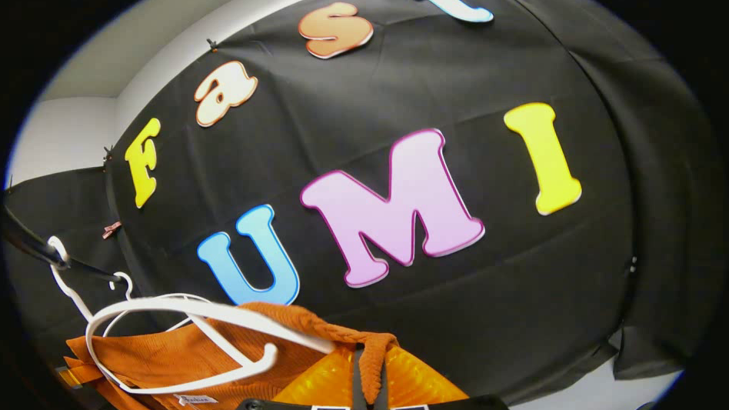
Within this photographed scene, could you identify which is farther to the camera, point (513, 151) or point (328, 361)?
point (513, 151)

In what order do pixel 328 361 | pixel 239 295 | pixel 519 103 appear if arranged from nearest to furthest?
1. pixel 328 361
2. pixel 519 103
3. pixel 239 295

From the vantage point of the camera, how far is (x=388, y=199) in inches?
20.66

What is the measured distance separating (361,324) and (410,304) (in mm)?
137

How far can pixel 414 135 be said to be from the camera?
514 mm

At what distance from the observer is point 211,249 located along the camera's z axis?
598 millimetres

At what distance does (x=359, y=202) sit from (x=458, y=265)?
0.904 ft

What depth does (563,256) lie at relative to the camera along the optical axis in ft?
1.543

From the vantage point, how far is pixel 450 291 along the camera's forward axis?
1.692 ft

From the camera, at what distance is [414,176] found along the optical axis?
51.5 centimetres

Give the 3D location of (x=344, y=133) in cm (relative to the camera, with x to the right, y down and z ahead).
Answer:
(-4.6, -18.6, 54.1)

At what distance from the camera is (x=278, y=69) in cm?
56.1

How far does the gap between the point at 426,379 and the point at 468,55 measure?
2.300 ft

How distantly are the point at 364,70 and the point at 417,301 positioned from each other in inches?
25.55

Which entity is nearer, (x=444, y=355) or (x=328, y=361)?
(x=328, y=361)

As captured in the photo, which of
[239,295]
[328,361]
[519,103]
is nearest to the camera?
[328,361]

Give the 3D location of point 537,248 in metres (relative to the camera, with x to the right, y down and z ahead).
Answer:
(0.419, 0.107, 0.481)

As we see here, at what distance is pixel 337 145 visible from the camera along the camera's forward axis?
54.4 centimetres

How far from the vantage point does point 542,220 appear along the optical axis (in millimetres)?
476

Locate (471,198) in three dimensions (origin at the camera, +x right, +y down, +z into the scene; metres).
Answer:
(0.232, -0.021, 0.500)

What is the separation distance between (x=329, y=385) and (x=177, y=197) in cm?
80.8

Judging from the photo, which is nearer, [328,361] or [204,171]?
[328,361]

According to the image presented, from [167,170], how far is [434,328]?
0.983 m
